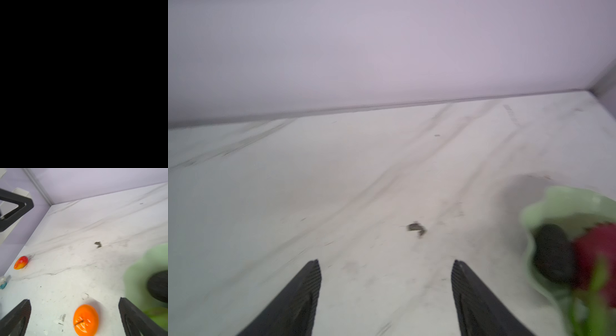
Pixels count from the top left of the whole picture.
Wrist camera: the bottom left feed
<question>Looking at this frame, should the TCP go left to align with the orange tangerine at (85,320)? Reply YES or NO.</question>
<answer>NO</answer>
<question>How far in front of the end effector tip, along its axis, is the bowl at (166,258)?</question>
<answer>about 4.0in</answer>
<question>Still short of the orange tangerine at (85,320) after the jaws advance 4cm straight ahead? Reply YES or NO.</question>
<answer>YES</answer>
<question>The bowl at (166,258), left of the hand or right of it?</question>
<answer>right</answer>
